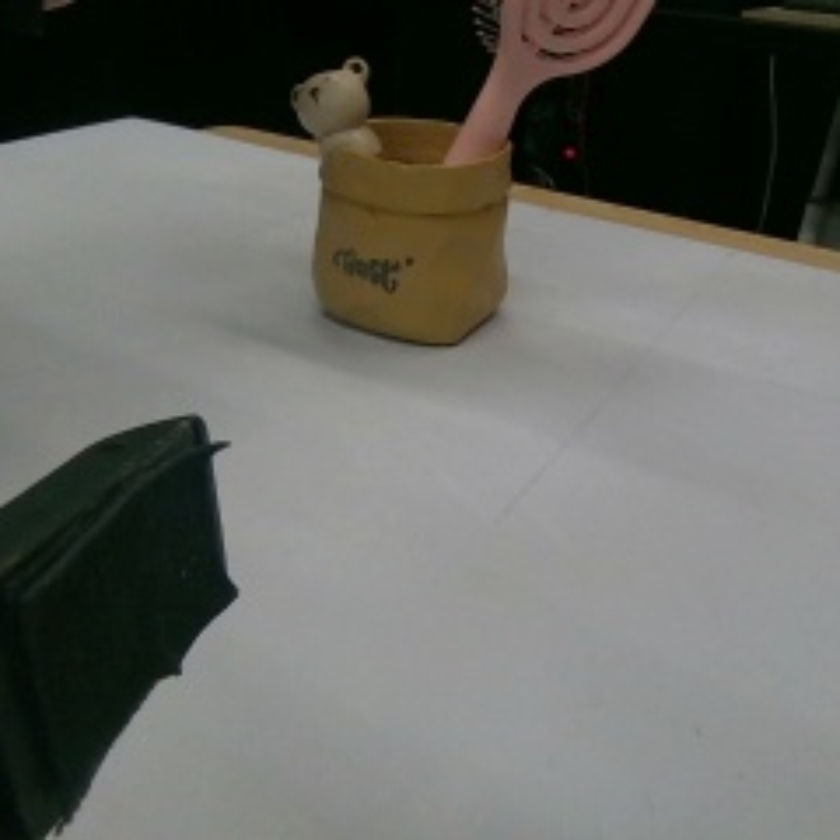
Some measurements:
I need the width of the tan pot seen at column 411, row 215.
A: 3.8 centimetres B: 7.5 centimetres

B

Compute the depth of the tan pot seen at column 411, row 215 in camera coordinates.
A: 16.3 centimetres B: 29.1 centimetres

B

